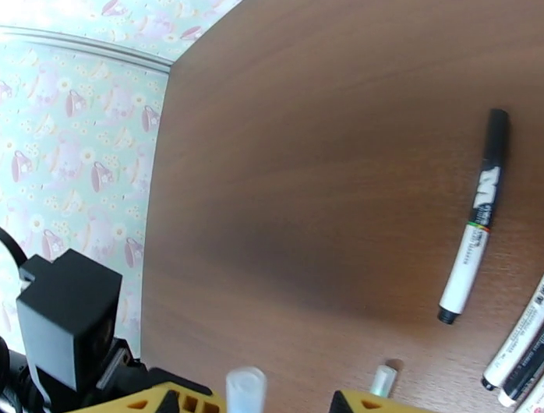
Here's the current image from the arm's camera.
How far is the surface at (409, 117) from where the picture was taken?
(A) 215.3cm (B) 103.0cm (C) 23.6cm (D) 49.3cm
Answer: C
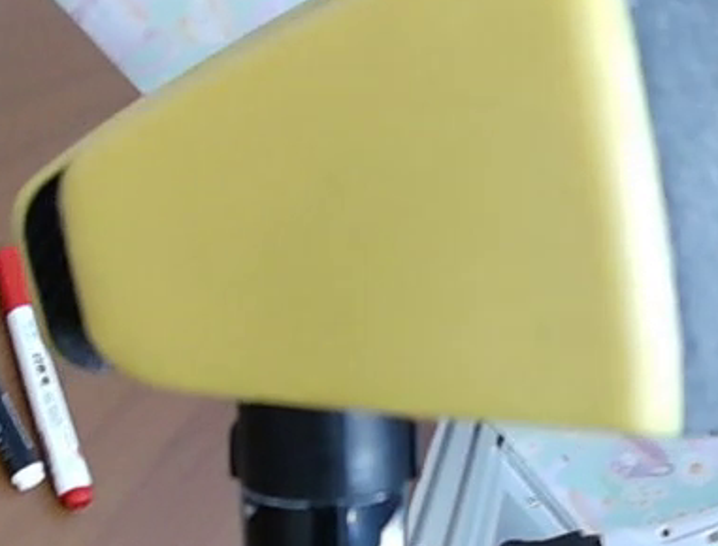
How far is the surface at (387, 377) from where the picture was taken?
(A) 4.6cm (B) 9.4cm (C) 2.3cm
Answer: A
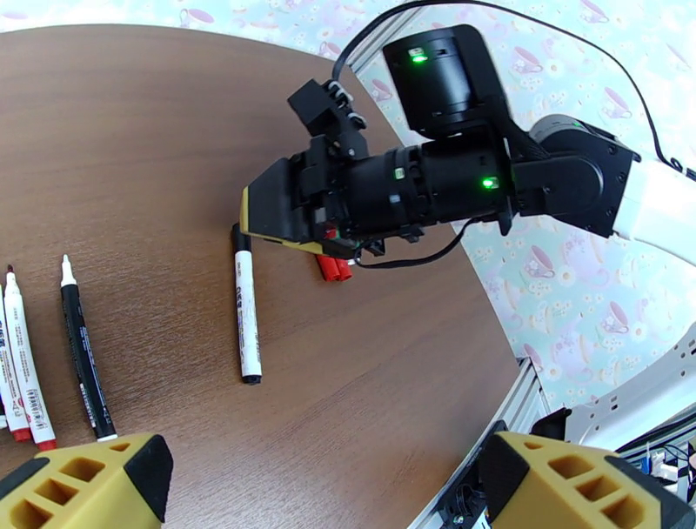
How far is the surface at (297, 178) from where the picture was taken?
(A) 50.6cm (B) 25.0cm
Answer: B
